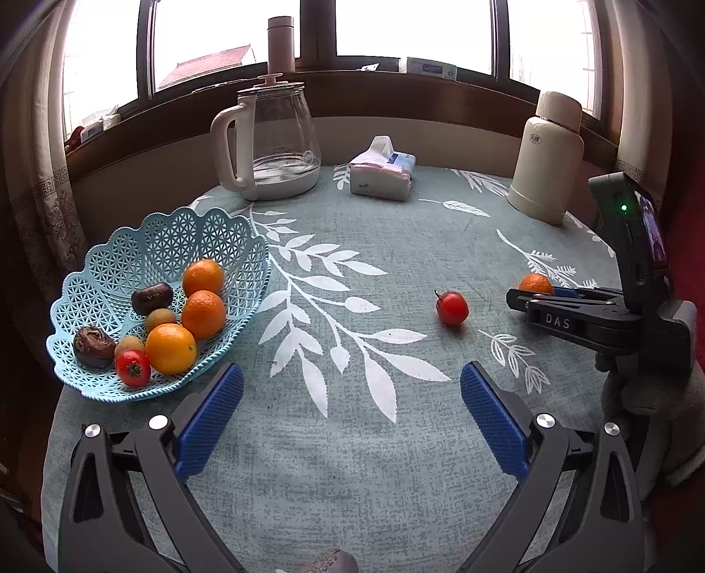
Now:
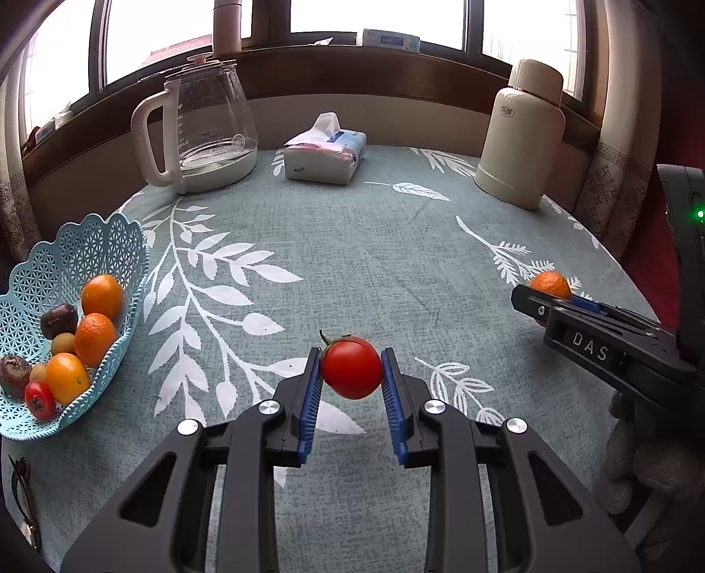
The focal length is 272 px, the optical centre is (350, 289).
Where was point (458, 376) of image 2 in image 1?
[509, 343]
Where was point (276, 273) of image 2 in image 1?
[364, 267]
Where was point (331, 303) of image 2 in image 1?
[413, 291]
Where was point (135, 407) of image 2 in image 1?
[248, 371]
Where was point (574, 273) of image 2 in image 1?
[592, 276]
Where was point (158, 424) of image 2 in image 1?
[275, 383]
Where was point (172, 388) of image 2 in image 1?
[287, 354]
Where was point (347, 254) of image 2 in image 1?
[418, 256]
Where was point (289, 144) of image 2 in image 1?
[354, 163]
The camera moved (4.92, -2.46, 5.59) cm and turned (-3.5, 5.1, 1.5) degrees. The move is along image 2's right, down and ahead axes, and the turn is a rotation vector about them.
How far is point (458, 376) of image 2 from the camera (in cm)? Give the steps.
Match in image 1: (509, 343)
Lens distortion: too large to triangulate
Estimated depth ≈ 15.6 cm
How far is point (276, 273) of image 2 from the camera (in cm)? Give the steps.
Match in image 1: (364, 267)
Lens distortion: small
Without the rotation = (364, 267) rotated by (3.5, -5.1, -1.5) degrees = (339, 250)
Shift in x = 339 - 276 = 63 px
Pixels from centre = 339 - 350 = -11 px
Depth = (focal length · move right - pixels from centre · move ahead) / shift = (272 · 4.92 - (-11) · 5.59) / 63 = (1338.24 - (-61.49)) / 63 = 1399.73 / 63 = 22.2 cm
